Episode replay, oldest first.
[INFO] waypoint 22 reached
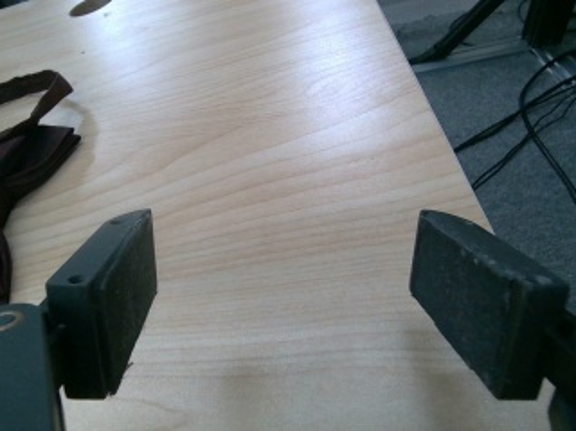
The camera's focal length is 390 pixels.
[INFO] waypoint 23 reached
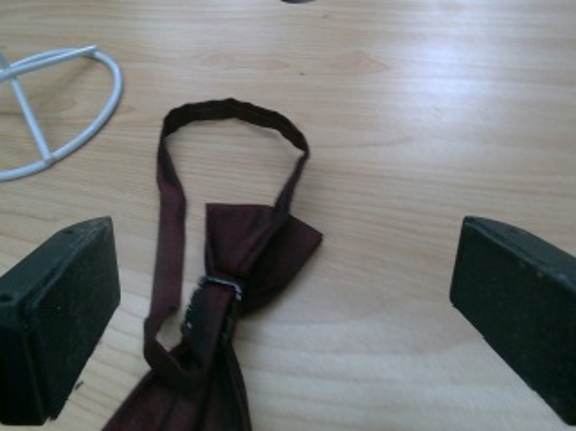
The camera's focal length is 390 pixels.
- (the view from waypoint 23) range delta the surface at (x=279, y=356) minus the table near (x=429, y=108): -7.3 centimeters.
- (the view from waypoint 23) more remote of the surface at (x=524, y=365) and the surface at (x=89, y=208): The surface at (x=89, y=208).
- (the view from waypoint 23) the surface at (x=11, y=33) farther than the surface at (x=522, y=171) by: 13.6 centimeters.
